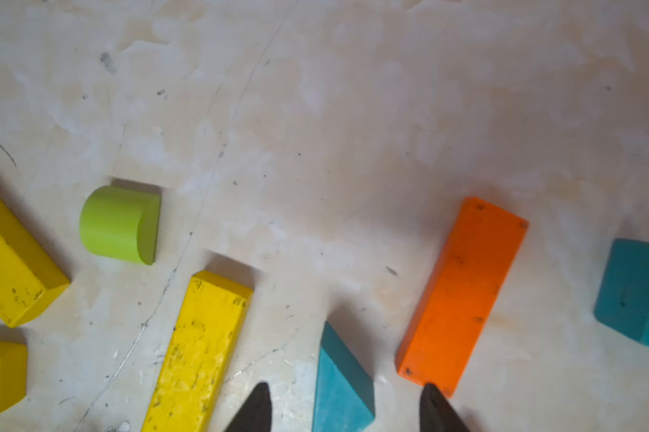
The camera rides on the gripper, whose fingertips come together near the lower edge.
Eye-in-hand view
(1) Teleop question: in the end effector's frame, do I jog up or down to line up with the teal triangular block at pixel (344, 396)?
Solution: You'd move down.
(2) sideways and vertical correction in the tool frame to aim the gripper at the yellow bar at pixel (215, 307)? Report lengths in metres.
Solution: It's 0.062 m left and 0.021 m down in the gripper's frame.
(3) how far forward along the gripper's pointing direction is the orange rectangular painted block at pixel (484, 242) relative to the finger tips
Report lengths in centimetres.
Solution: It's 7.7 cm.
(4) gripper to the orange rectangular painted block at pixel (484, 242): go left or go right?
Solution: Easy: right.
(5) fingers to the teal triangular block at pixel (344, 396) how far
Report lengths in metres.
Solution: It measures 0.063 m.
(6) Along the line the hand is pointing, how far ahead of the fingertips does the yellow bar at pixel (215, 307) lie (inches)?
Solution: Looks like 2.6 in.
